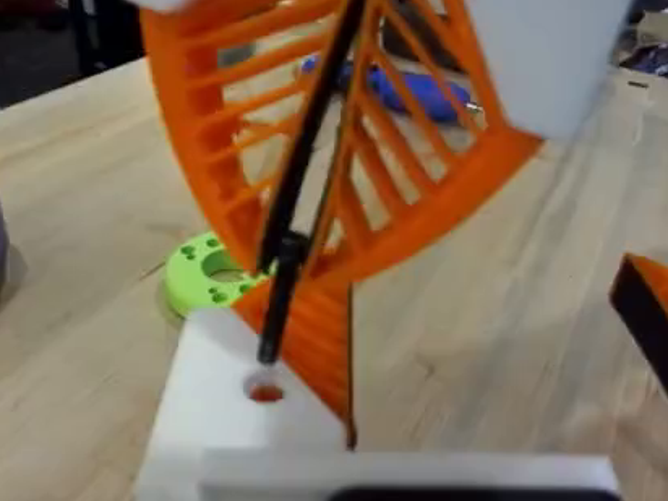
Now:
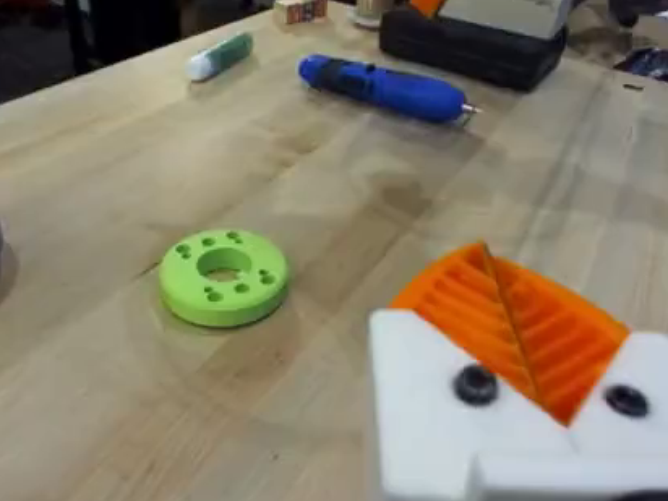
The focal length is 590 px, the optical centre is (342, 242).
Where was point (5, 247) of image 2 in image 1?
[11, 249]
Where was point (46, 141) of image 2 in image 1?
[51, 144]
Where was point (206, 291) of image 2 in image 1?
[211, 291]
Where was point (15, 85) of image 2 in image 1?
[21, 87]
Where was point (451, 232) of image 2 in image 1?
[455, 232]
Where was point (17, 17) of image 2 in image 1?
[22, 20]
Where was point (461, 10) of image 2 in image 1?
hidden
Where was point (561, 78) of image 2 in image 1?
hidden
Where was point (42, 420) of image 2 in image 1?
[49, 421]
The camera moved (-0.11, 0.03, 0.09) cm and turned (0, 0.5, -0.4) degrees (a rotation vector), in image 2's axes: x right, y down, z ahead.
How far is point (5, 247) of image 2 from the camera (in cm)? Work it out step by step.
Match in image 1: (11, 249)
Lens distortion: small
With the camera's turn undone = (11, 249) rotated by (0, -0.5, 0.4) degrees = (4, 247)
Shift in x = 4 - 5 = -1 px, too small to triangulate
Estimated depth ≈ 44.0 cm
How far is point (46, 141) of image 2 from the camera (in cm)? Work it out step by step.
Match in image 1: (51, 144)
Lens distortion: small
With the camera's turn undone = (51, 144) rotated by (0, -0.5, 0.4) degrees = (45, 142)
Shift in x = 45 - 46 = -1 px, too small to triangulate
Estimated depth ≈ 57.1 cm
